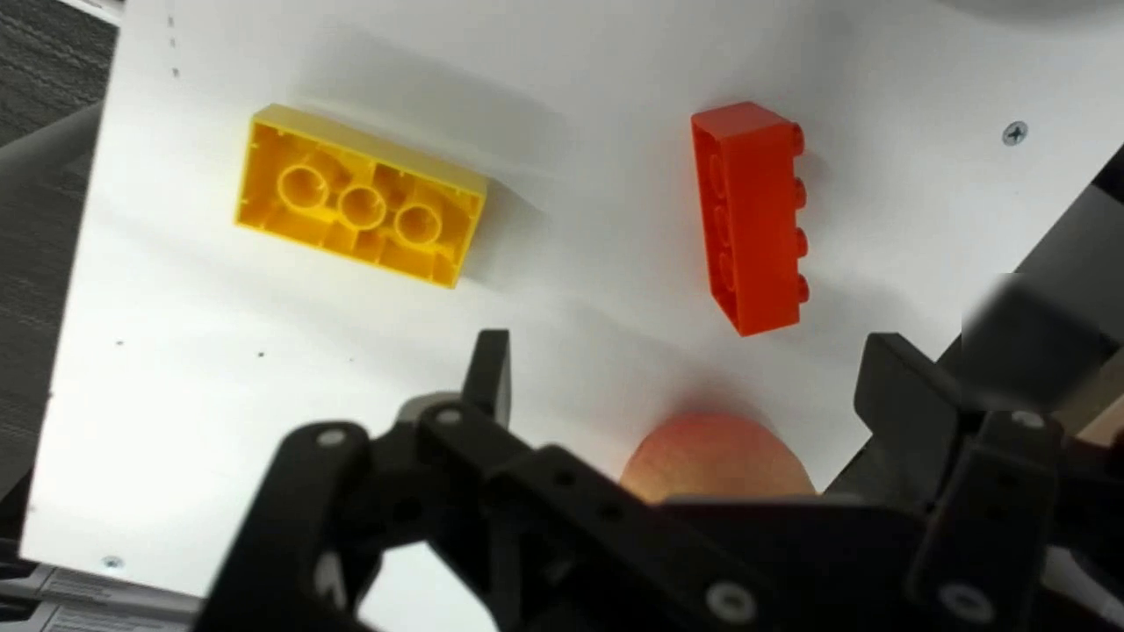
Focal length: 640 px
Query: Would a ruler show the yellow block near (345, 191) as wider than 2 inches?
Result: no
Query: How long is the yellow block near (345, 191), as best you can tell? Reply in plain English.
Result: Estimated 2.5 inches.
